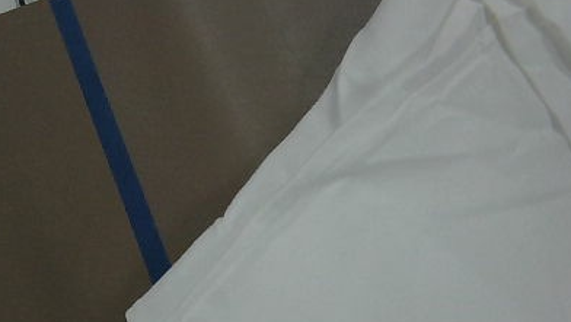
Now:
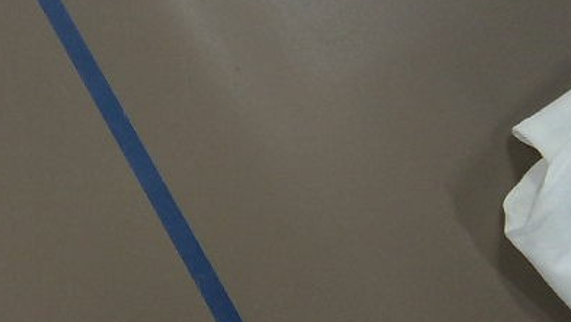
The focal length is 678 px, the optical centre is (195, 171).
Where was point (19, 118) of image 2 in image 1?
[45, 216]
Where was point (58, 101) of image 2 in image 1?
[88, 202]
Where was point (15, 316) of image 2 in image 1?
out of view
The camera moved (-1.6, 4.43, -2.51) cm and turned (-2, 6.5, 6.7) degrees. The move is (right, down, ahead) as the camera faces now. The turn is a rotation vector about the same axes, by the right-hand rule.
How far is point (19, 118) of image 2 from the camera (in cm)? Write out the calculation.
In image 1: (45, 216)
Lens distortion: small
Without the rotation = (45, 216) rotated by (2, -6.5, -6.7) degrees = (-32, 216)
Disparity in y = 216 - 118 = 98 px
Pixels from centre = 216 - 171 = 45 px
Depth = (focal length * move down - pixels from centre * move ahead) / disparity = (678 * 4.43 - 45 * (-2.51)) / 98 = (3003.54 - (-112.95)) / 98 = 3116.49 / 98 = 31.8 cm
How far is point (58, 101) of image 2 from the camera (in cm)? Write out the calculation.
In image 1: (88, 202)
Lens distortion: small
Without the rotation = (88, 202) rotated by (2, -6.5, -6.7) degrees = (11, 196)
Disparity in y = 196 - 101 = 95 px
Pixels from centre = 196 - 171 = 25 px
Depth = (focal length * move down - pixels from centre * move ahead) / disparity = (678 * 4.43 - 25 * (-2.51)) / 95 = (3003.54 - (-62.75)) / 95 = 3066.29 / 95 = 32.3 cm
